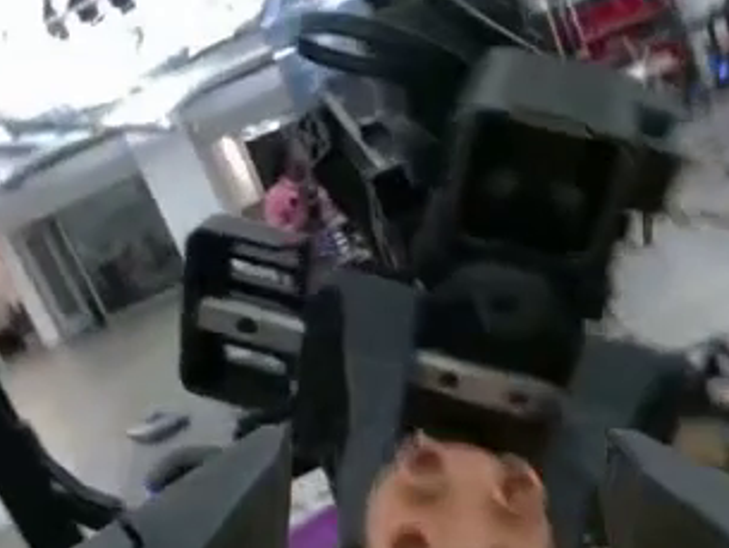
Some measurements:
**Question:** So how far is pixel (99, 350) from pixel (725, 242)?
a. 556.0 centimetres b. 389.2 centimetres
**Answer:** b. 389.2 centimetres

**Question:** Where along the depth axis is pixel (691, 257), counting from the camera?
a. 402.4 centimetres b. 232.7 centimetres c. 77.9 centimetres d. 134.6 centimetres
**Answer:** a. 402.4 centimetres

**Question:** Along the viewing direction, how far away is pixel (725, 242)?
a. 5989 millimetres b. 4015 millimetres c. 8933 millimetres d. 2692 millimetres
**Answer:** b. 4015 millimetres

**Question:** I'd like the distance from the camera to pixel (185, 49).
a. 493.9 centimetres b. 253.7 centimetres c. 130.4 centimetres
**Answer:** a. 493.9 centimetres

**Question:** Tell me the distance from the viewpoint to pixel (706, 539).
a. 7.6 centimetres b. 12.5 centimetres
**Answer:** a. 7.6 centimetres

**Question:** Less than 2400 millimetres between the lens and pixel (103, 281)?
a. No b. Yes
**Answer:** a. No

